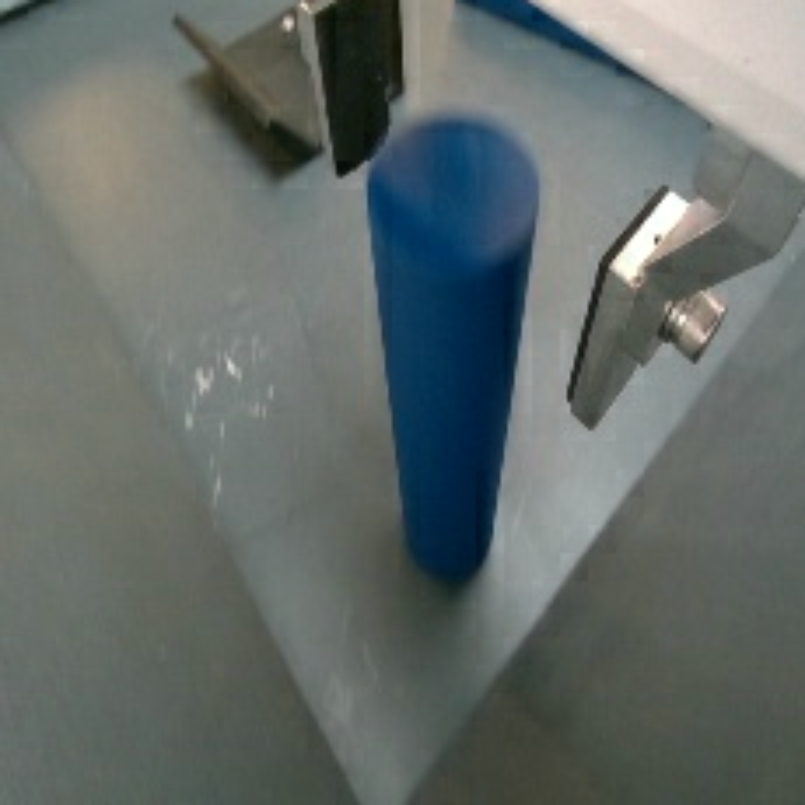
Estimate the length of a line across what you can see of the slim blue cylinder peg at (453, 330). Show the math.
Physical size ~ 14.9 cm
Edge pixels: (453, 117), (453, 579)
Apparent size = 579 - 117 = 462 px
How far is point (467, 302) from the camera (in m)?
0.121
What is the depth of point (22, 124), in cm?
37.8
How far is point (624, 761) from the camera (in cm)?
15.4
